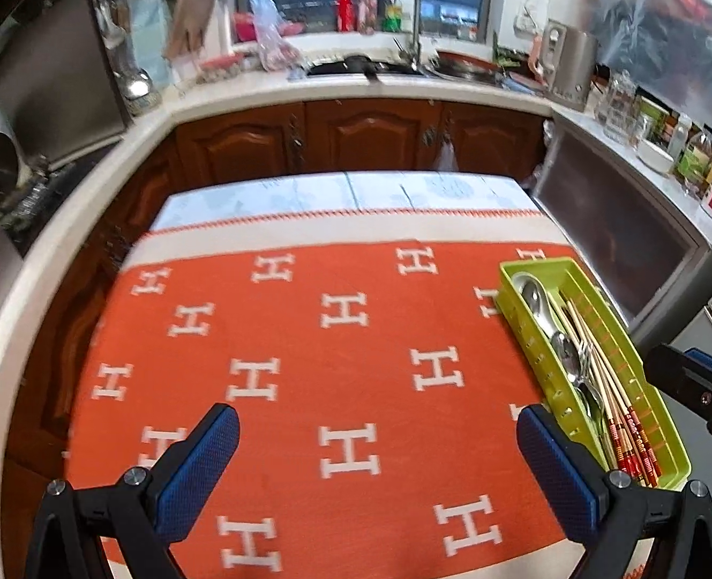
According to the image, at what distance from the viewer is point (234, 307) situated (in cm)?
35.0

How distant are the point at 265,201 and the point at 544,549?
0.569m

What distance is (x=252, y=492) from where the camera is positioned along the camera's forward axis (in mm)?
219

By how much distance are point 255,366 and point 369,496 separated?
15.9cm

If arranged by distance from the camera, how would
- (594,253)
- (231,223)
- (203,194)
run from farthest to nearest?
(594,253) → (203,194) → (231,223)

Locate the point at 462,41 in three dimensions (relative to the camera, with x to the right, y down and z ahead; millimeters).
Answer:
(428, -1077, 1061)

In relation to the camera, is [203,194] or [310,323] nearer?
[310,323]

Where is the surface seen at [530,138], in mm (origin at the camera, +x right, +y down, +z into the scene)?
(535, -485, 851)

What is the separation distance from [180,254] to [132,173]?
0.303 metres

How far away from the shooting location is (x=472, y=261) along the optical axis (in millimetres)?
402

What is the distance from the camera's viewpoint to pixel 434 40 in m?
1.045

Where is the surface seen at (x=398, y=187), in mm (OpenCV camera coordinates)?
(69, -171, 532)

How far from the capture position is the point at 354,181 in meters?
0.544

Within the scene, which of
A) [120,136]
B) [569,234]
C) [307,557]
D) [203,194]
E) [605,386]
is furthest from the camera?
[569,234]

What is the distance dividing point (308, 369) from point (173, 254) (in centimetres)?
27.5

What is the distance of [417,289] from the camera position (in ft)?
1.208

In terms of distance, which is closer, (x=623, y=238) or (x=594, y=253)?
(x=623, y=238)

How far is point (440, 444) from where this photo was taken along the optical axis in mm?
248

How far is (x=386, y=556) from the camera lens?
7.29 inches

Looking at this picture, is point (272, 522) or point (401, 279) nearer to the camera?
point (272, 522)

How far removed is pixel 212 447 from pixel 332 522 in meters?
0.174

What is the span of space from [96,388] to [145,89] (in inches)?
34.80

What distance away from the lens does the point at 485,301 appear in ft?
1.169
